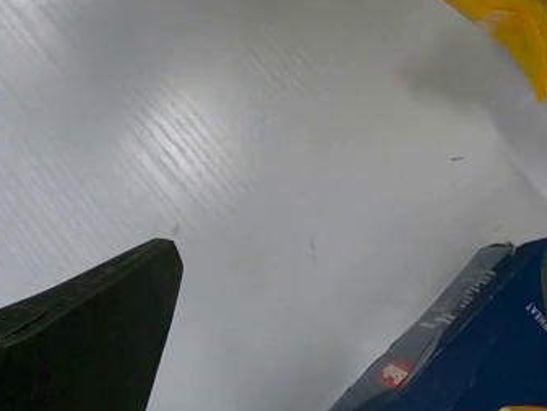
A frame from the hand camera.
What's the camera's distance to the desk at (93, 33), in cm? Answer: about 35.3 cm
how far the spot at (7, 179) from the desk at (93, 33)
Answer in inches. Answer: about 3.4 in
